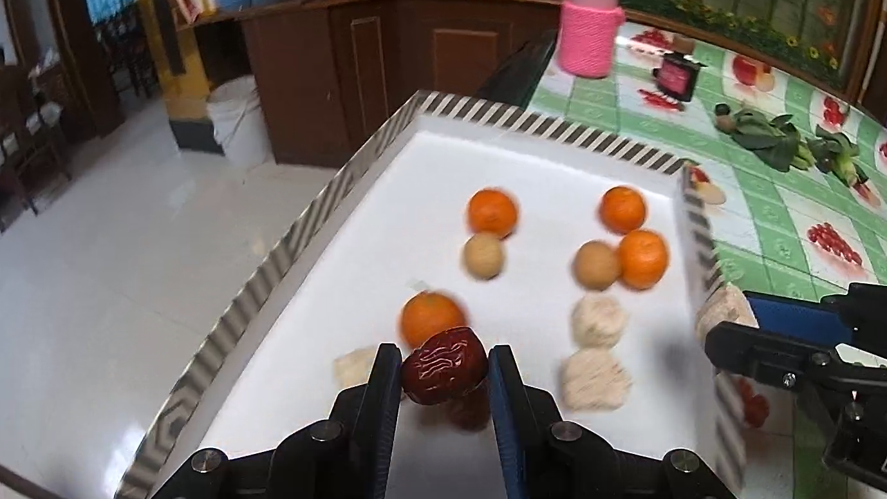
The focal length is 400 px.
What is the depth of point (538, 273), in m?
0.221
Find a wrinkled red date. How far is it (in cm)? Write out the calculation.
Pixel: (445, 367)
Edges: (410, 397), (480, 342)
Span in pixels = sqrt((480 - 410)^2 + (397 - 342)^2) = 89 px
Physical span ≈ 2.7 cm
Depth = focal length * physical span / span in pixels = 400 * 2.7 / 89 = 12.1 cm
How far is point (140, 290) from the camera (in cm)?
118.8
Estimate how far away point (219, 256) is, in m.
1.303
